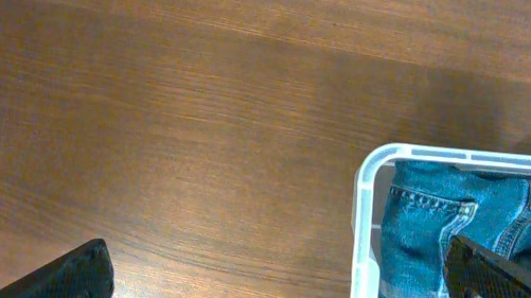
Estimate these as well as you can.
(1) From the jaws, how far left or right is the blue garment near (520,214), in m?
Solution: Right 0.185 metres
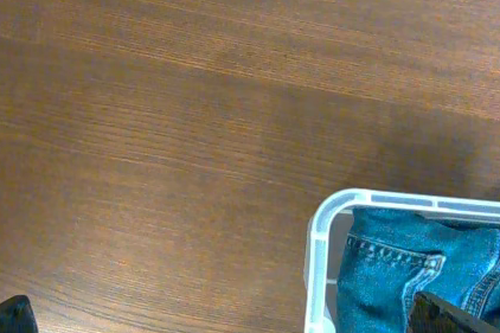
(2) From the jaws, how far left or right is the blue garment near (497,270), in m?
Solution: Right 0.188 metres
